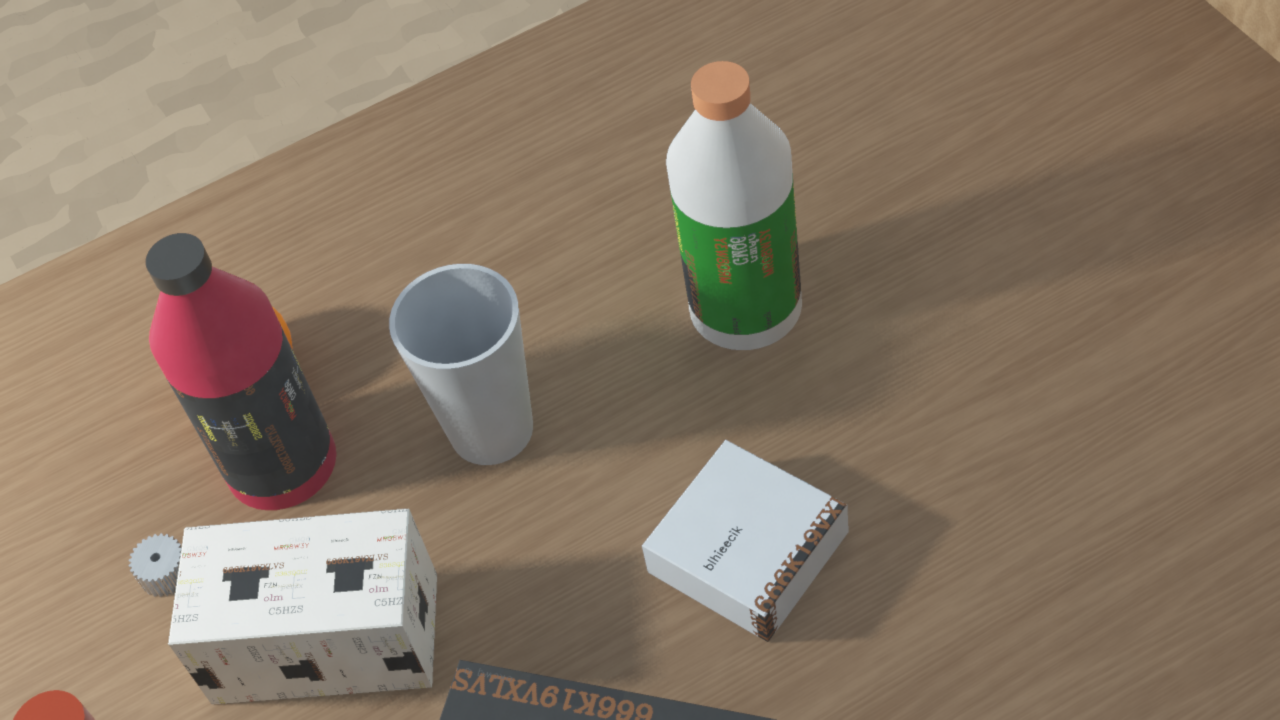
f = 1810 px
**Question:** distance camera the gear @ <157, 564>
(Unit: inches) Number only.
**Answer:** 39.4

**Question:** Depth estimate for the box @ <305, 607>, please. (Unit: inches) Number only.
**Answer:** 35.9

**Question:** Tell me how far into the scene the cup @ <461, 331> sits, measured from the camera. (Unit: inches) Number only.
**Answer:** 40.0

**Question:** Need depth of the spot at <676, 530> from the camera. (Unit: inches) Number only.
**Answer:** 37.8

